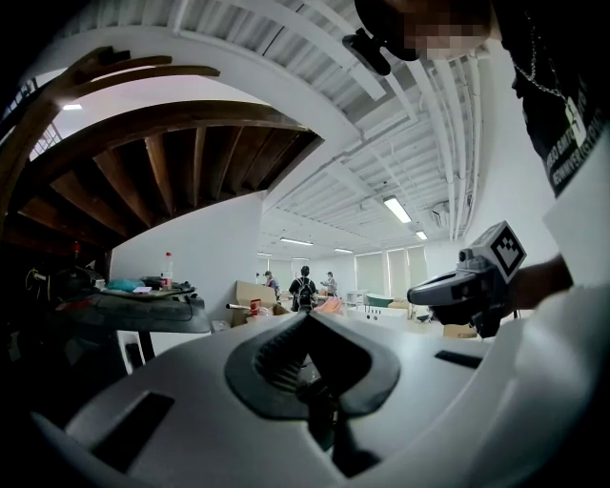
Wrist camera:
**Is the surface at (419,262) nearer to the point the photo was taken from than the surface at (186,248)? Return a boolean.**
False

**Is the surface at (195,236) nearer to the point the photo was taken from than the surface at (247,217)? Return a boolean.**
True

**Is the surface at (207,321) nearer to the point the photo was taken from than the surface at (364,146)? Return a boolean.**
True

**Find the depth of the surface at (344,283).**
6.83m.

**If I drew a straight line from the surface at (364,146) to the surface at (195,236), how long would it be?**
2.01m.

